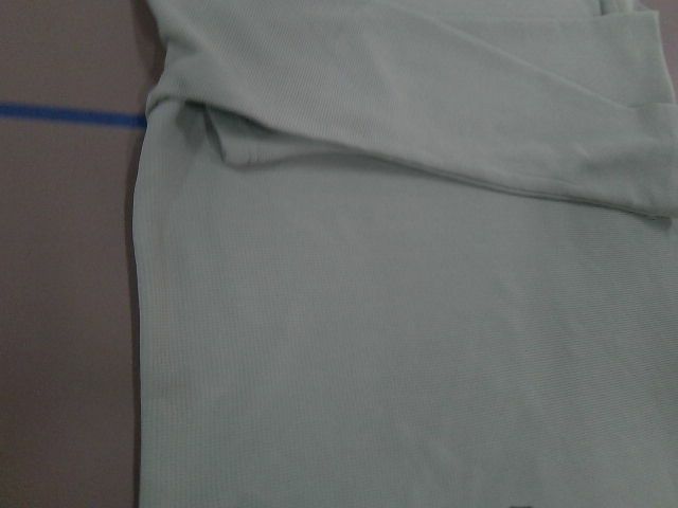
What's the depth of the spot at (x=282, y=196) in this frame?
0.323 m.

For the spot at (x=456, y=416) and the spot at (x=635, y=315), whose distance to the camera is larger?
The spot at (x=635, y=315).

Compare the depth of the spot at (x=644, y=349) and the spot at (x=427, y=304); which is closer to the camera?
The spot at (x=427, y=304).

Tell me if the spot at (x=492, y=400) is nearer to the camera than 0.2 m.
No.

